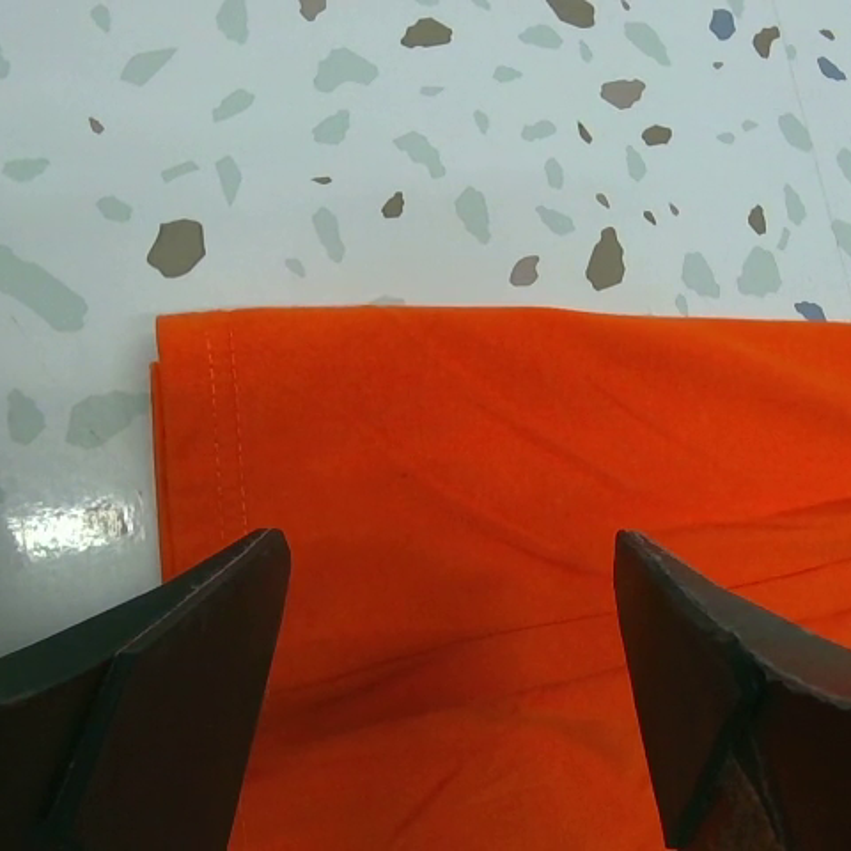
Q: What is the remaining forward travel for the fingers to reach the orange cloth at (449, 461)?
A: Close to 53 millimeters.
